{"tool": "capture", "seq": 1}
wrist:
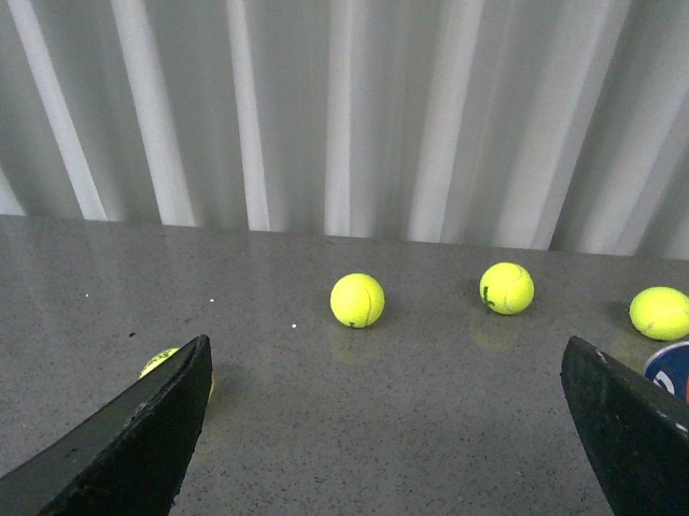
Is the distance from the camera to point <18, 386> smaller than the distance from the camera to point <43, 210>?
yes
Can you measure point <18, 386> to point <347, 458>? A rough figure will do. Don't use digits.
three hundred forty-eight millimetres
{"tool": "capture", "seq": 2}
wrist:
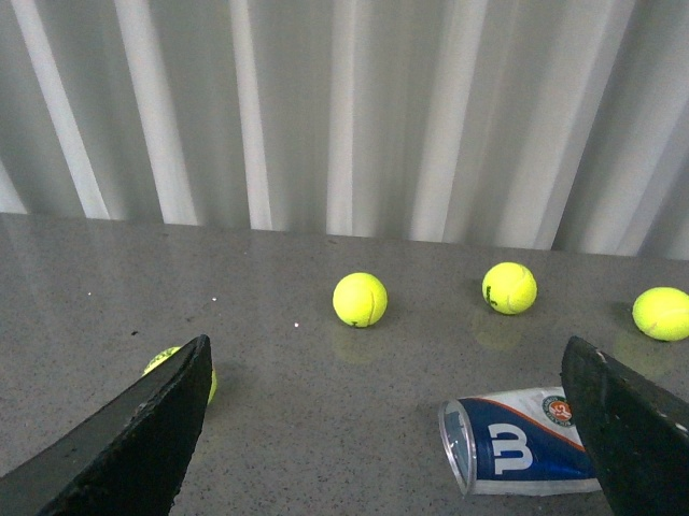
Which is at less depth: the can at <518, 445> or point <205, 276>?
the can at <518, 445>
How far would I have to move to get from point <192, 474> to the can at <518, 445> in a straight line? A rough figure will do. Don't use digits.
two hundred seventy-three millimetres
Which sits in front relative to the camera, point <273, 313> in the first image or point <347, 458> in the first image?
point <347, 458> in the first image
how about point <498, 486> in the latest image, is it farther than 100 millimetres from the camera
yes
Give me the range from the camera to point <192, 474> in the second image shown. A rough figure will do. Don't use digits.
three hundred sixty-six millimetres
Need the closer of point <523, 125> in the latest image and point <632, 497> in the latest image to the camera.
point <632, 497> in the latest image
